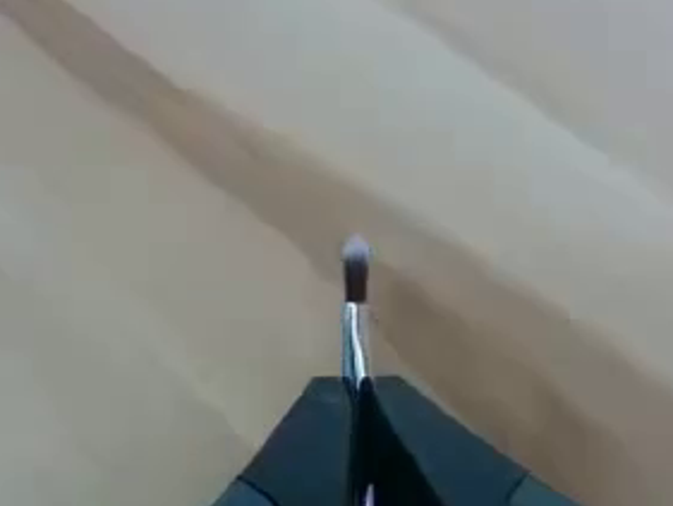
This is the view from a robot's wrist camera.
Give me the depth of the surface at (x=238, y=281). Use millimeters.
Maybe 152 millimeters.
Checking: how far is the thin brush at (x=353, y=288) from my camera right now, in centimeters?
About 14.8 centimeters from the camera.
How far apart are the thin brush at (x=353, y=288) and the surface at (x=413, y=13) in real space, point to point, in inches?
Somewhere around 2.5 inches.
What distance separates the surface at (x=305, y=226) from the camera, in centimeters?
Estimated at 15.5 centimeters.
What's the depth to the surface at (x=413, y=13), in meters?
Looks like 0.170 meters.
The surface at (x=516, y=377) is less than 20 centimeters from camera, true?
Yes
